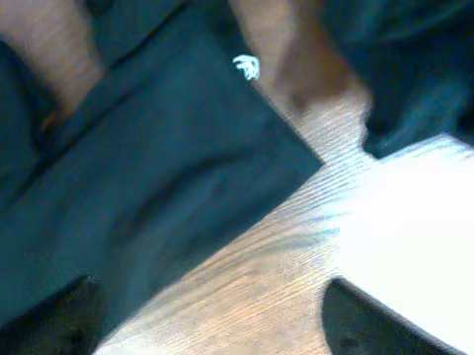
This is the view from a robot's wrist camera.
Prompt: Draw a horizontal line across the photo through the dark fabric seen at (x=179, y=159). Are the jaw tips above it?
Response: no

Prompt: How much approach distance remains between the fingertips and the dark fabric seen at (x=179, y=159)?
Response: 0.117 m

